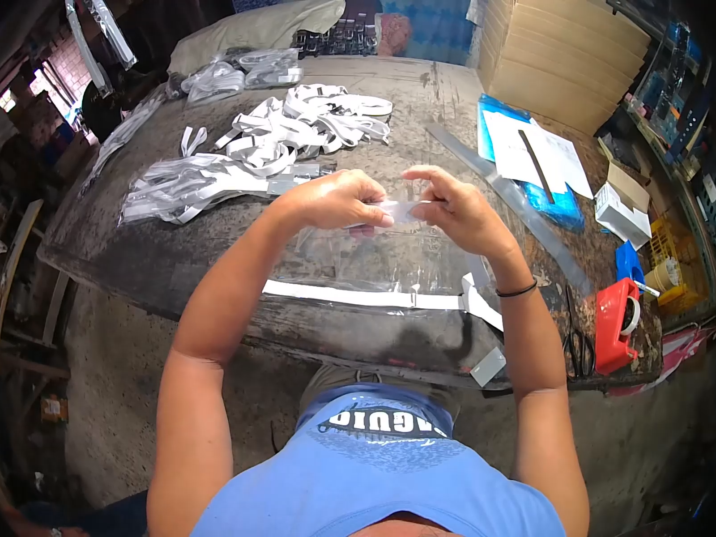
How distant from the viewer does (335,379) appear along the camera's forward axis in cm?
55.8

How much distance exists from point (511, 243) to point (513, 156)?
54.4 centimetres

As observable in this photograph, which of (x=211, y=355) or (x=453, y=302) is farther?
(x=453, y=302)

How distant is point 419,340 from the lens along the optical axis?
0.477m

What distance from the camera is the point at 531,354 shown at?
0.283 metres

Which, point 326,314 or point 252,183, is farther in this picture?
point 252,183

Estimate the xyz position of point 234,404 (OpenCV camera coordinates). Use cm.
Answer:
(-59.5, 65.8, 111.7)

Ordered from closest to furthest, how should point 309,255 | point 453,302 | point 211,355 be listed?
point 211,355 → point 453,302 → point 309,255

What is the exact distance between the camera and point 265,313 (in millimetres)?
511

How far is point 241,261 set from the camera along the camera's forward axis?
10.47 inches

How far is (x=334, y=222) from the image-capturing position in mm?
292

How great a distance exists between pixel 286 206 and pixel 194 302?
0.143m

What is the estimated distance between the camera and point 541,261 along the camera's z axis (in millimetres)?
539

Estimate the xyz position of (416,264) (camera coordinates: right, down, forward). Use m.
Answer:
(0.118, -0.008, 0.548)

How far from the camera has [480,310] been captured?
49.3 centimetres

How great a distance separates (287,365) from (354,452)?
1.014 metres

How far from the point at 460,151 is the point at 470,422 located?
1088 millimetres

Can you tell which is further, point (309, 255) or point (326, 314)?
point (309, 255)

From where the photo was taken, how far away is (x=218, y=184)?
0.580 metres

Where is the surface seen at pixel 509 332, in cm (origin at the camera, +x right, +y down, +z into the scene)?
(20.2, 8.3, 31.7)

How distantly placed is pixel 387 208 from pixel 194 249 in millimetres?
490

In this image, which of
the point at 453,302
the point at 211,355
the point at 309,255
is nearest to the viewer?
the point at 211,355

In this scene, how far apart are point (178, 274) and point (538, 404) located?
27.97 inches
